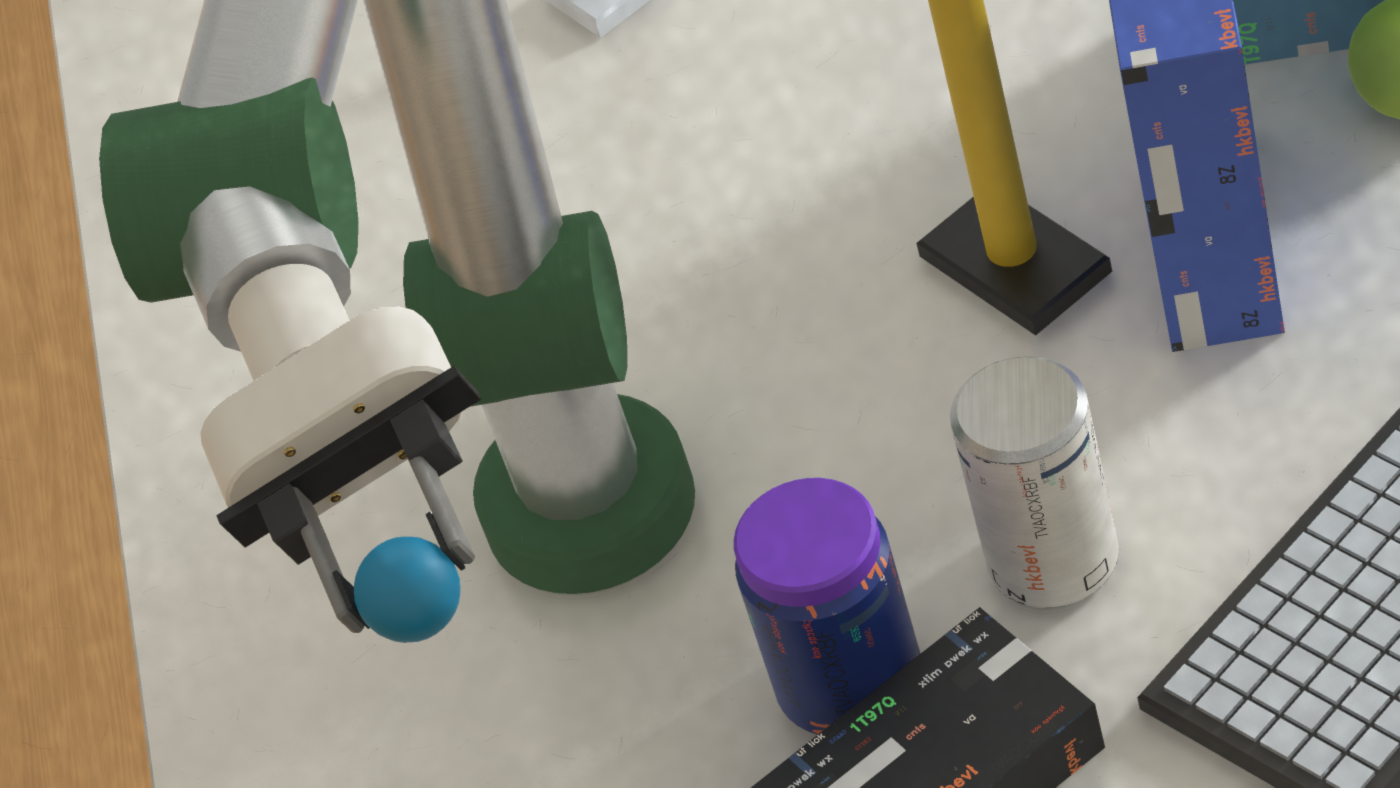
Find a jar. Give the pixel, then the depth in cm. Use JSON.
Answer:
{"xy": [821, 598], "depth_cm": 180.2}

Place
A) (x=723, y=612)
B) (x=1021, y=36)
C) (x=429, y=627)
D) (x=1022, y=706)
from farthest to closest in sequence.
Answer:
(x=1021, y=36) → (x=723, y=612) → (x=1022, y=706) → (x=429, y=627)

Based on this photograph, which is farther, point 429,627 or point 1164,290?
point 1164,290

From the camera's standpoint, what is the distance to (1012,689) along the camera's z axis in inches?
72.31

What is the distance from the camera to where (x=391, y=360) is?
158.4 centimetres

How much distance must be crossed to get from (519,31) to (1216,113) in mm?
536

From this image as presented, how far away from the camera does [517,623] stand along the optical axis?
197.6 cm

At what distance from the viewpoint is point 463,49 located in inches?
70.78

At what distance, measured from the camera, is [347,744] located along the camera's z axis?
1.949 m

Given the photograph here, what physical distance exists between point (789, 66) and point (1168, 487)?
0.391 m

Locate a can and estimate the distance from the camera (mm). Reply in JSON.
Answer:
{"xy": [1035, 481], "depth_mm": 1832}

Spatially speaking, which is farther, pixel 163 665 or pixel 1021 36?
pixel 1021 36

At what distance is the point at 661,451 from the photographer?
1984mm

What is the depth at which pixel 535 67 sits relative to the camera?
2242mm

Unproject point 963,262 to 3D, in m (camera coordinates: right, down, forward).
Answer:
(0.140, -0.070, 2.052)

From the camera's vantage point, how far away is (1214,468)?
1.946 m

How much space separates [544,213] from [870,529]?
0.219 metres

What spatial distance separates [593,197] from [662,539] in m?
0.269

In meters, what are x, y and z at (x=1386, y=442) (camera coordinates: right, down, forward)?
(0.339, 0.024, 1.911)
